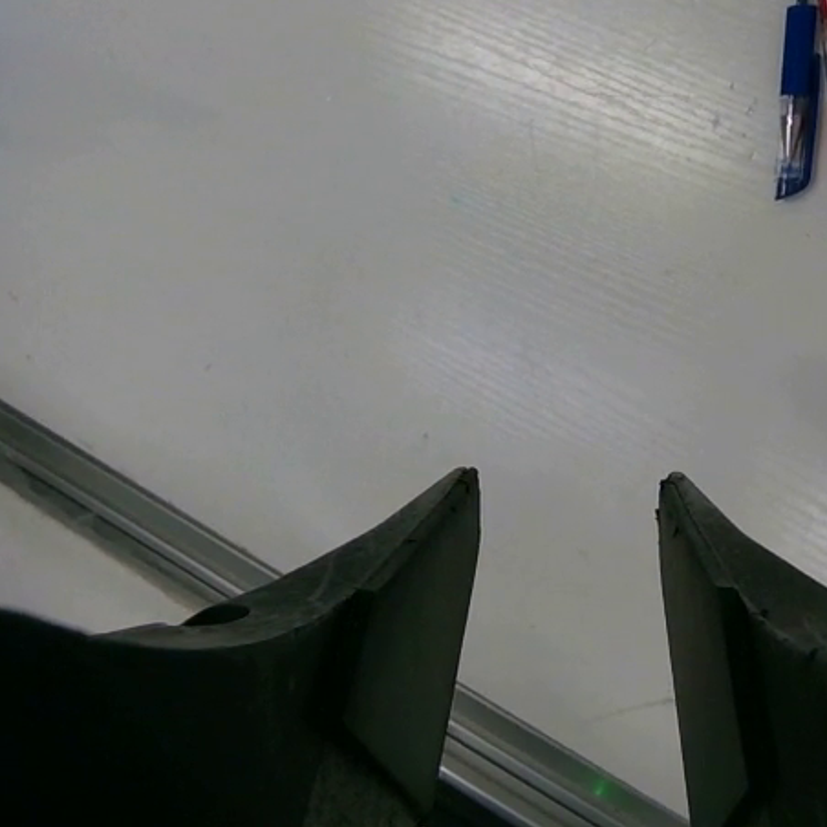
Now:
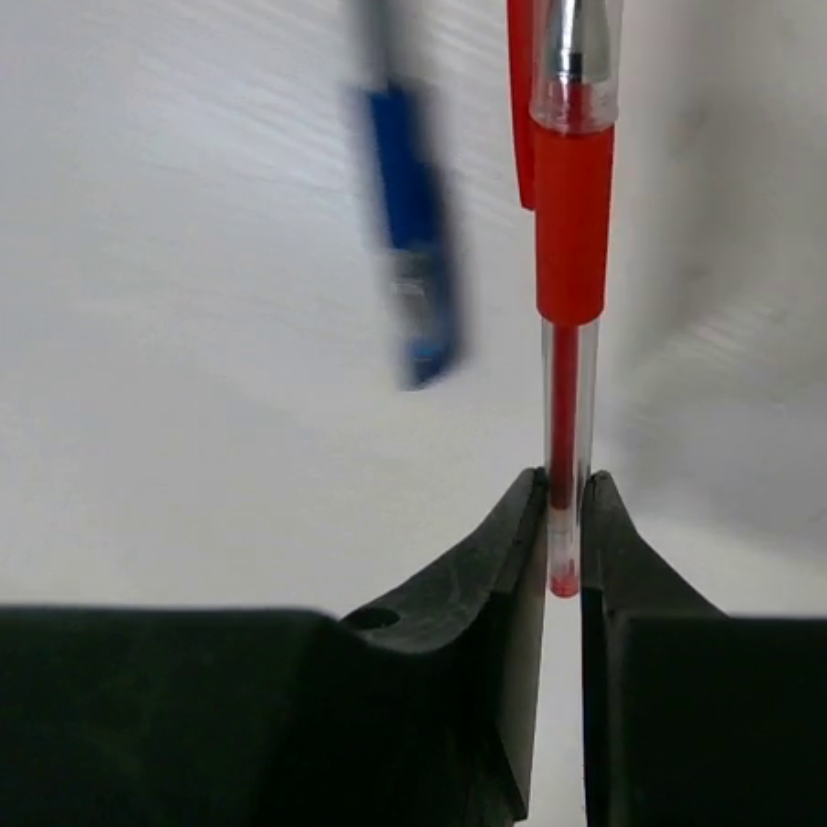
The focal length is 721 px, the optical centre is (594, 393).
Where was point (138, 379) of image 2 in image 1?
[515, 240]
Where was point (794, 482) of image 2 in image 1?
out of view
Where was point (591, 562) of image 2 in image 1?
on the gripper
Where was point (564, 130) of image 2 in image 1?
moved
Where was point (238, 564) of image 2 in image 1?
[535, 407]
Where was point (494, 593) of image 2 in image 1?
on the gripper
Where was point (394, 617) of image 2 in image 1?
on the gripper
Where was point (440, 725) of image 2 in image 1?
on the gripper
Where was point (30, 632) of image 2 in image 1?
on the gripper
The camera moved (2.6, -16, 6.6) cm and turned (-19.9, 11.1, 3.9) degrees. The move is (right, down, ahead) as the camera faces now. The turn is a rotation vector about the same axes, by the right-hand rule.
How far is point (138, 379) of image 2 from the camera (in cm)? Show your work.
Match in image 1: (515, 240)
Lens distortion: small
Without the rotation = (515, 240) rotated by (19.9, -11.1, -3.9) degrees = (321, -59)
Shift in y = -59 - 379 = -438 px
Pixels from centre = -59 - 393 = -452 px
Depth = (focal length * move down - pixels from centre * move ahead) / shift = (721 * (-16) - (-452) * 6.6) / (-438) = (-11536 - (-2983.2)) / (-438) = -8552.8 / (-438) = 19.5 cm
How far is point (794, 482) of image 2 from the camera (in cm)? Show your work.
Match in image 1: out of view, so can't triangulate
Depth: about 17.8 cm
